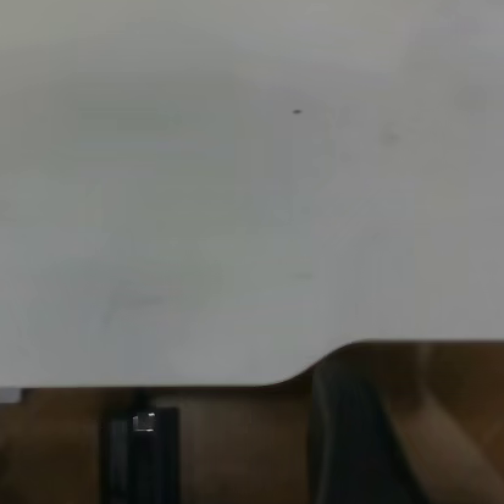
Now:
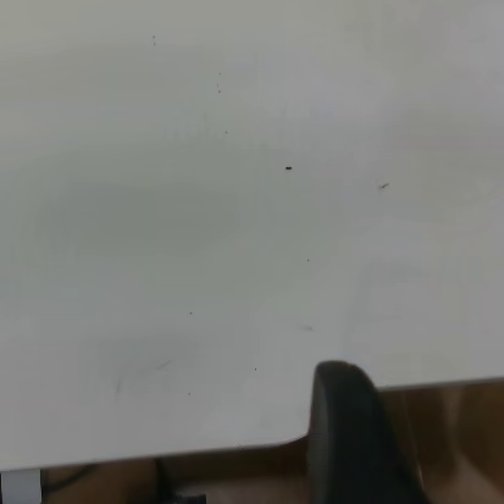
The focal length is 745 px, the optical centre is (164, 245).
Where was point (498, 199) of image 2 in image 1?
out of view
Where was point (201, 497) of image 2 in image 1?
[174, 409]
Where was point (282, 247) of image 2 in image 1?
[285, 191]
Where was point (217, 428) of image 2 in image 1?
[203, 365]
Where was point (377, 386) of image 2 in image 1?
[363, 337]
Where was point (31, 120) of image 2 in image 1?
[40, 34]
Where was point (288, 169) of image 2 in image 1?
[296, 112]
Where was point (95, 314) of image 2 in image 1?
[92, 242]
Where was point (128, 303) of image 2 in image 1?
[126, 234]
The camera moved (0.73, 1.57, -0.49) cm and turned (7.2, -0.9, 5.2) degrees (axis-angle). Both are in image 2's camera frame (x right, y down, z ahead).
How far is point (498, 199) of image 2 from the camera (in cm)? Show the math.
In image 1: out of view, so can't triangulate
Depth by eye ≈ 45.0 cm
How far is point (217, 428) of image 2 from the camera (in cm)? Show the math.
In image 1: (203, 365)
Lens distortion: small
With the camera's turn undone = (203, 365) rotated by (-7.2, 0.9, -5.2) degrees = (231, 459)
Shift in y = 459 − 428 = 31 px
Pixels from centre = 459 − 245 = 214 px
Depth = (focal length × move down − pixels from centre × move ahead) / shift = (745 × 1.57 − 214 × (-0.49)) / 31 = (1169.65 − (-104.86)) / 31 = 1274.51 / 31 = 41.1 cm
